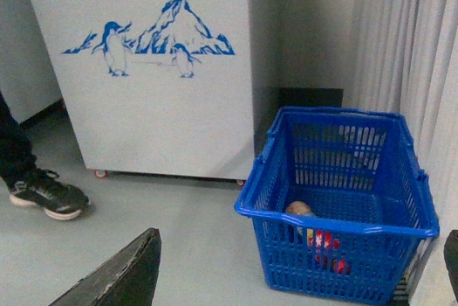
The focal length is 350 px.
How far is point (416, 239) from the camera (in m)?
0.563
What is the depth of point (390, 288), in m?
0.664
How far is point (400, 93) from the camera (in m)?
0.865
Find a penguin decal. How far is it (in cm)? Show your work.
Location: (112, 46)
Endpoints: (97, 45), (131, 52)
Size in pixels = sqrt((131 - 97)^2 + (52 - 45)^2) = 35 px
Actual size: about 8.8 cm
Depth = focal length * actual size / size in pixels = 350 * 8.8 / 35 = 88.0 cm
